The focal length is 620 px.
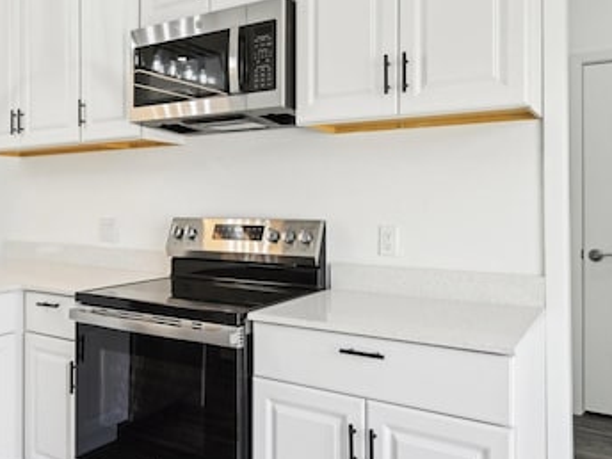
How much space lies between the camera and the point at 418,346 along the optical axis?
1.65 m

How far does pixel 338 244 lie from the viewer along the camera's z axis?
240 cm

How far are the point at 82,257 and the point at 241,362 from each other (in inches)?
60.2

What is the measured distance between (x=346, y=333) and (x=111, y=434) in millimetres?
996

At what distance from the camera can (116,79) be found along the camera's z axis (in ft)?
8.14

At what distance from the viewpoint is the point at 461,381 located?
1.60 m

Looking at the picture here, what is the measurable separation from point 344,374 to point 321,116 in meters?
0.83

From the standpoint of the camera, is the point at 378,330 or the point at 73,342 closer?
the point at 378,330

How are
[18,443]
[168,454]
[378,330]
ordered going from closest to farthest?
[378,330]
[168,454]
[18,443]

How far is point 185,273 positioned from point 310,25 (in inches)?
44.8

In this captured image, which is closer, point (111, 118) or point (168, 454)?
point (168, 454)

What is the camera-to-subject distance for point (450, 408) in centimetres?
161

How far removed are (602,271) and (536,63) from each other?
2.32 meters

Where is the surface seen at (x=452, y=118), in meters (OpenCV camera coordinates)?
(0.46, -0.36, 2.06)

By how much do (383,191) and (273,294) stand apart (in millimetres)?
553

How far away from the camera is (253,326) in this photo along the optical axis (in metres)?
1.87

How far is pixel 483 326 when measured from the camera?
1756mm

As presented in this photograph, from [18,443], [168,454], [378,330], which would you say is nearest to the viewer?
[378,330]

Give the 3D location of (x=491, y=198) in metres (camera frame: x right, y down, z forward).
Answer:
(0.61, -0.11, 2.16)

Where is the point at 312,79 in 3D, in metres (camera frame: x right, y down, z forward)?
(0.02, -0.50, 2.07)

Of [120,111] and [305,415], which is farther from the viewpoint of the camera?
[120,111]

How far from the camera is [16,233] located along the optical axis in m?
3.28

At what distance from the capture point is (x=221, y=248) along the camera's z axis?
2.49 meters
